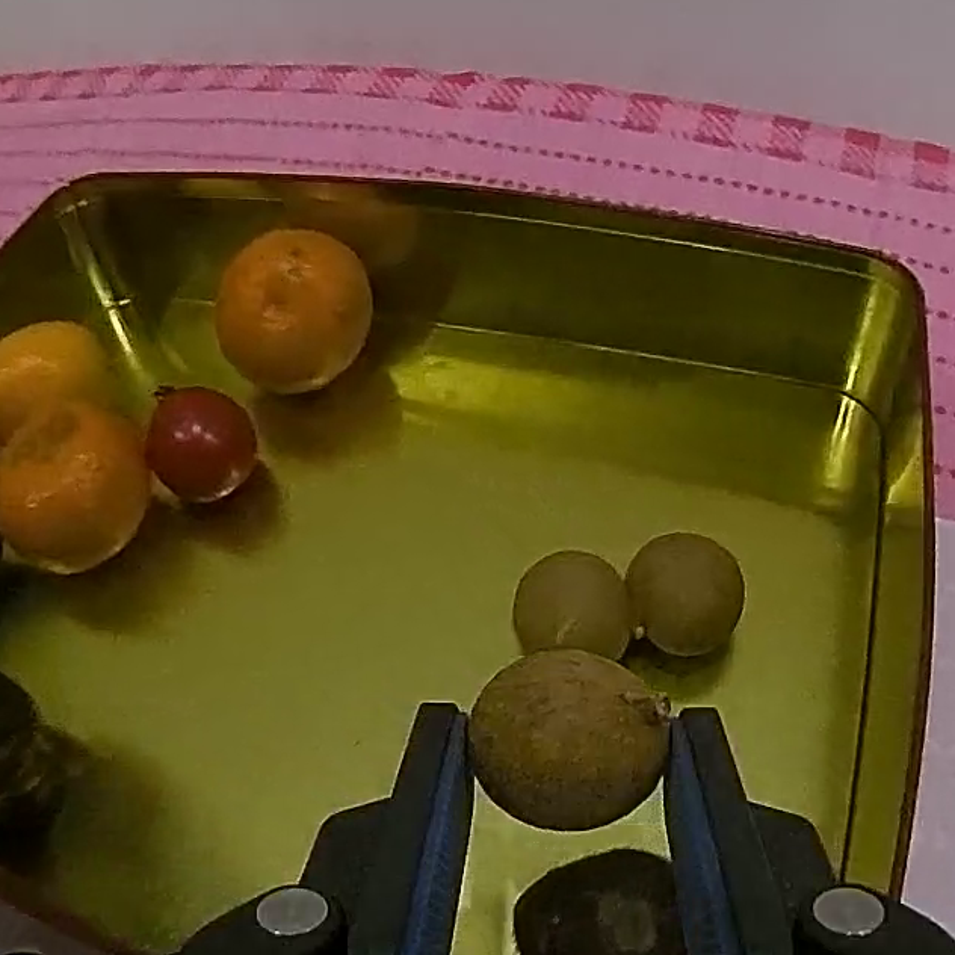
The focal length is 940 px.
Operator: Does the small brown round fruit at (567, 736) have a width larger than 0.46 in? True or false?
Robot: true
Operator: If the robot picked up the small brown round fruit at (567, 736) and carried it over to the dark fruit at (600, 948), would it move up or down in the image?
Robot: down
